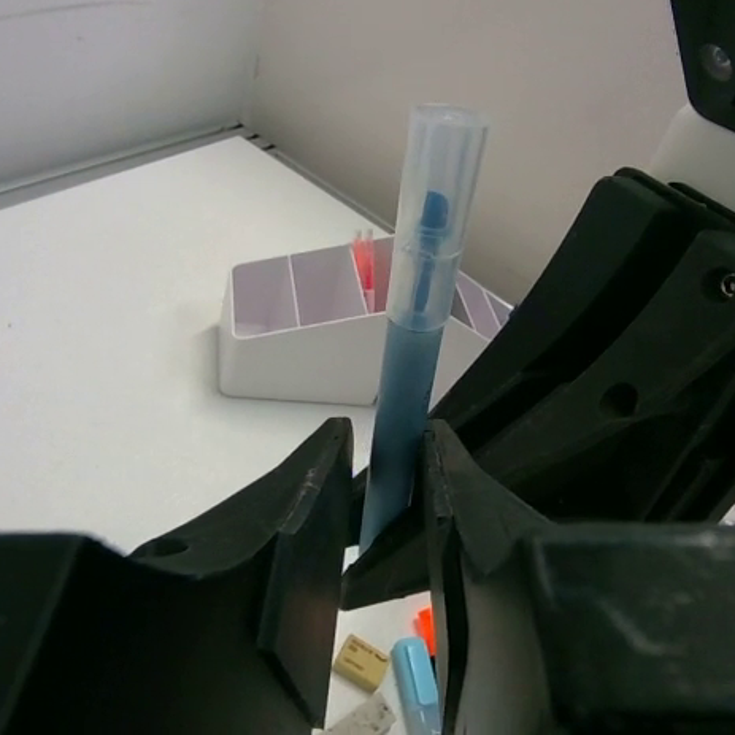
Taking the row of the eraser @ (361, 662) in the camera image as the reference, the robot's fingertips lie above it.
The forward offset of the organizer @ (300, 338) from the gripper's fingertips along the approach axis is 24.1 centimetres.
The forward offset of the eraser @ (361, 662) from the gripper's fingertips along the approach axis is 2.1 centimetres.
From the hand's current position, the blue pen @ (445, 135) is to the right.
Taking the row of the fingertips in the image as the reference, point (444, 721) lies below it.
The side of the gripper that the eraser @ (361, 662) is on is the left.
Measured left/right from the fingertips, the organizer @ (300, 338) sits 7.9 centimetres to the left.
